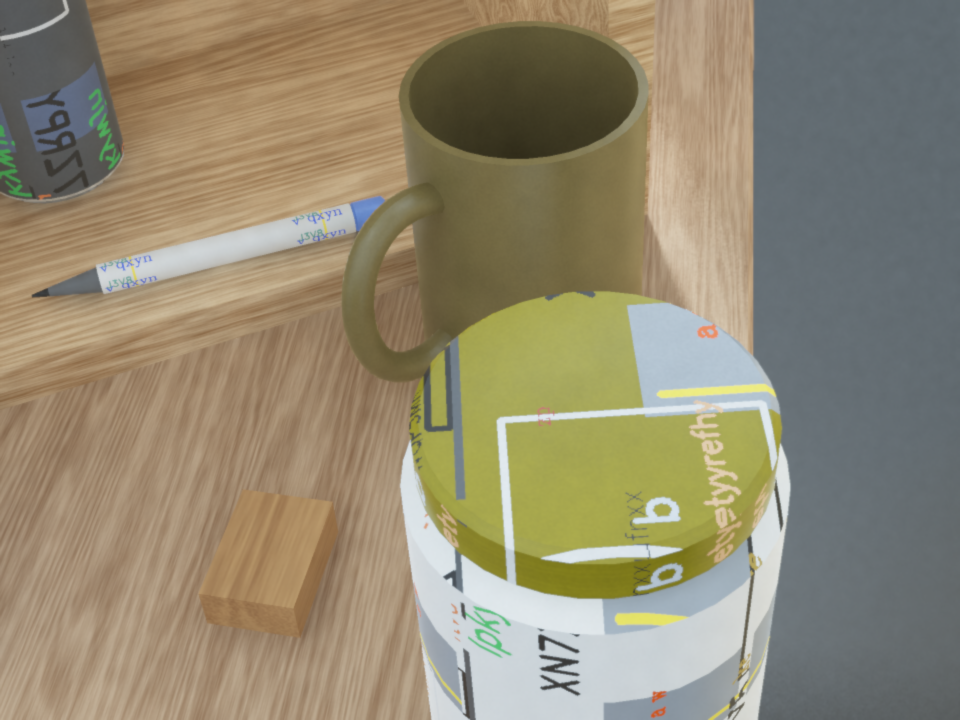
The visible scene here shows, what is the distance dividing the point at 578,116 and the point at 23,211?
218mm

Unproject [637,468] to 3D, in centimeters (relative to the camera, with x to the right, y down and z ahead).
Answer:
(3.1, 2.1, 29.6)

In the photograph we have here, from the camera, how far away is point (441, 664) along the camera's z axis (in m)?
0.333

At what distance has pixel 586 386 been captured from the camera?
312 millimetres

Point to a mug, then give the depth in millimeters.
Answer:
[502,205], 433 millimeters

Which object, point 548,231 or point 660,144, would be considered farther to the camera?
point 660,144

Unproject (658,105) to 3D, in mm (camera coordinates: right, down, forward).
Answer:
(74, -105, 620)

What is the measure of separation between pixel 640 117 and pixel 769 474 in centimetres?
17.0

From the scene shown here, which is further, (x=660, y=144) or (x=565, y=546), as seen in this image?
(x=660, y=144)

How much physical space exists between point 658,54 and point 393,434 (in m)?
0.241

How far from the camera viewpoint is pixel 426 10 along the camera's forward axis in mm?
649

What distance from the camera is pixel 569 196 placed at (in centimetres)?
43.3

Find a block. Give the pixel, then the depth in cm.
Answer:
[269, 563], 44.2 cm

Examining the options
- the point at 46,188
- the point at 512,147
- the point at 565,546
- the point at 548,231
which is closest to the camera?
the point at 565,546

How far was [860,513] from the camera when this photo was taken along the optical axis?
133.3cm

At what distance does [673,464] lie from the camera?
0.296 metres

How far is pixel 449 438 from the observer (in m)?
0.304

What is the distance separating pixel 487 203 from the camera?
434mm

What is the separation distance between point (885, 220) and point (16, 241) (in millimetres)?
1230
